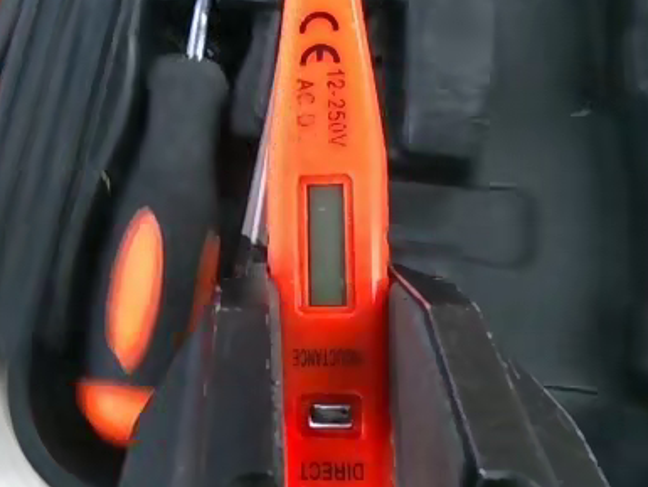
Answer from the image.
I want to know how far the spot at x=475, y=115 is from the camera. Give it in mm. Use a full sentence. The spot at x=475, y=115 has a depth from the camera of 141 mm.
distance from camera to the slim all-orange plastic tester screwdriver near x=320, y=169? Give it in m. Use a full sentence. The range from the camera to the slim all-orange plastic tester screwdriver near x=320, y=169 is 0.095 m.
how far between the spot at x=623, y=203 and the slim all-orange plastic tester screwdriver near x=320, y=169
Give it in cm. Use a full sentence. The segment joining the spot at x=623, y=203 and the slim all-orange plastic tester screwdriver near x=320, y=169 has a length of 8.2 cm.
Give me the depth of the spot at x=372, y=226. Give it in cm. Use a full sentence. The range from the camera to the spot at x=372, y=226 is 9.4 cm.
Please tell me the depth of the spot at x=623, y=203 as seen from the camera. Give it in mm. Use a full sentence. The camera is separated from the spot at x=623, y=203 by 146 mm.
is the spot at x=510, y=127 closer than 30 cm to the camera yes
